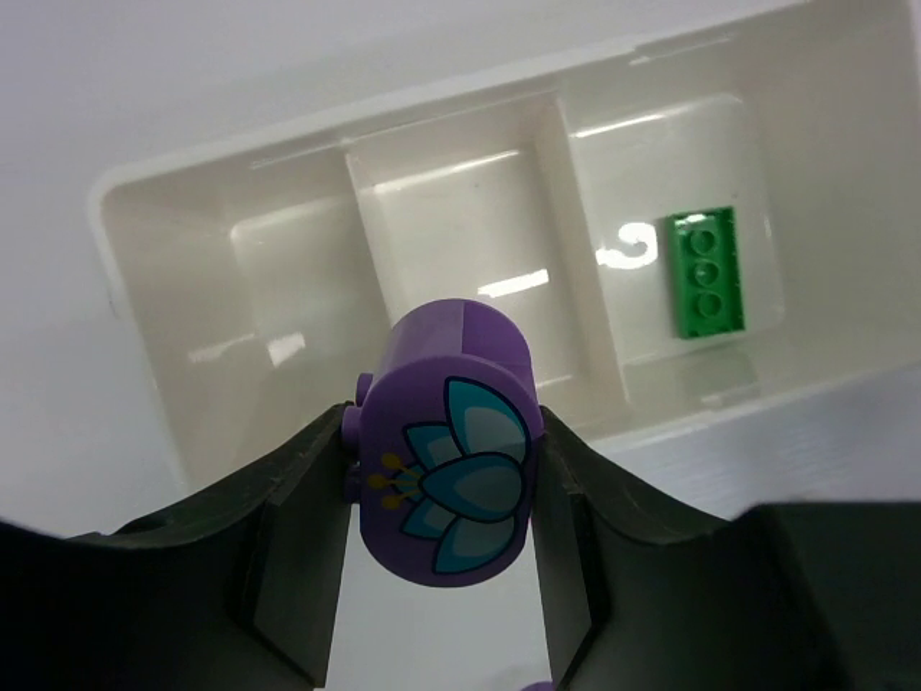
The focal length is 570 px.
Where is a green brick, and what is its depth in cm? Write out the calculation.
Position in the image: (702, 271)
Edge pixels: (698, 210), (710, 338)
Size in pixels = √((710 − 698)² + (338 − 210)²) = 129 px
True size ≈ 6.5 cm
Distance = focal length × true size ÷ size in pixels = 570 × 6.5 ÷ 129 = 28.7 cm
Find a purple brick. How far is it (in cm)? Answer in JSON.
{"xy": [446, 432], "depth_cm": 11.6}
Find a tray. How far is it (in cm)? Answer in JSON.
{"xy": [138, 246], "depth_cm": 21.2}
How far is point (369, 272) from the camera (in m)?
0.288
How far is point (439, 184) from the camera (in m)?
0.284
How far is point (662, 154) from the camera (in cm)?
28.7
